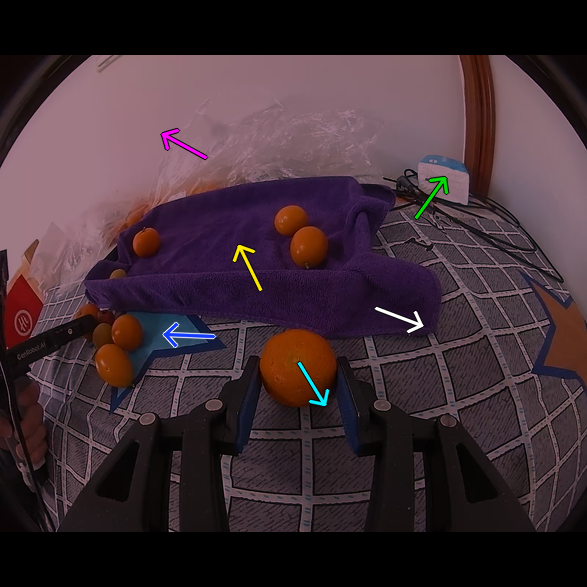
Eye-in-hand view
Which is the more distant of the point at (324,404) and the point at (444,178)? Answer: point at (444,178)
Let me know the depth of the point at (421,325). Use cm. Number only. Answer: 13
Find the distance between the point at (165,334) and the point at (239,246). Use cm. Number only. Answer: 11
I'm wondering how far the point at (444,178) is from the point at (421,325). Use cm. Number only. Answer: 28
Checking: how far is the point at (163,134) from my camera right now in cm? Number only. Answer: 32
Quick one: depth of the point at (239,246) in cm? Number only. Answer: 22
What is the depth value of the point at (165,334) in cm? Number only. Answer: 16
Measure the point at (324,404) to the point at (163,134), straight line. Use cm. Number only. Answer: 56
